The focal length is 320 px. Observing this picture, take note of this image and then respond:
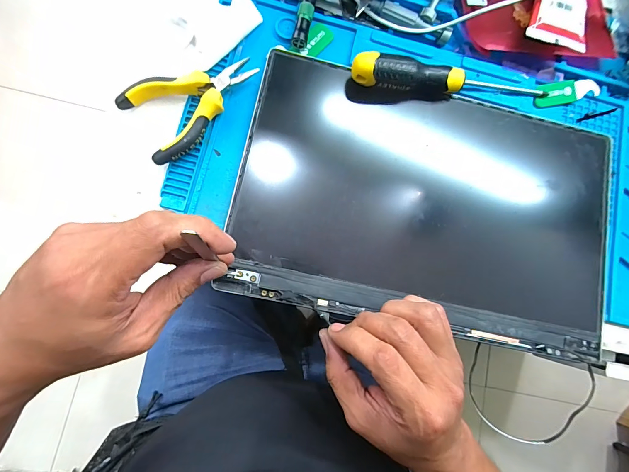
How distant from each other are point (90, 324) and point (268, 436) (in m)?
0.169

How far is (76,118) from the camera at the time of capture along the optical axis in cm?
114.3

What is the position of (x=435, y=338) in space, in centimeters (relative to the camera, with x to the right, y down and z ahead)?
(8.3, 7.0, 22.0)

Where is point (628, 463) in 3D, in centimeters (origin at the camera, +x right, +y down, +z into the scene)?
(95.5, 69.0, 97.0)

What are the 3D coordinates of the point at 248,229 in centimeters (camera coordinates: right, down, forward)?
(-5.7, -0.5, 27.6)

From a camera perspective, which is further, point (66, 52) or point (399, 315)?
point (66, 52)

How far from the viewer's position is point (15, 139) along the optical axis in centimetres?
106.4

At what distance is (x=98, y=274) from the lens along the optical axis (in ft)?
0.512

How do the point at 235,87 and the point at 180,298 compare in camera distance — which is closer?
the point at 180,298

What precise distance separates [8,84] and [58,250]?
1337mm

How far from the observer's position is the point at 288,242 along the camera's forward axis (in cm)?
27.8

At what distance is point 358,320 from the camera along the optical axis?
0.239 metres

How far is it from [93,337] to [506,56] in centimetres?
42.4

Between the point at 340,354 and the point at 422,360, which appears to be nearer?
the point at 422,360

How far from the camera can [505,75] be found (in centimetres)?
32.5

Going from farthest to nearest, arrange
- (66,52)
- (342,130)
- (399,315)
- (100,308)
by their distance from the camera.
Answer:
(66,52)
(342,130)
(399,315)
(100,308)

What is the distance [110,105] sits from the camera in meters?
1.205

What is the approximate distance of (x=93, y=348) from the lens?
0.565 ft

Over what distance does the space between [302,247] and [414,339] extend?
11.7 centimetres

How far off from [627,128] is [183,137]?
0.447 meters

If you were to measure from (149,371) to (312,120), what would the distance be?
0.581m

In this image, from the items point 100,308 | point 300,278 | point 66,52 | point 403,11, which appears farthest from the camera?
point 66,52

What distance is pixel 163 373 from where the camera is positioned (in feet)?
1.362
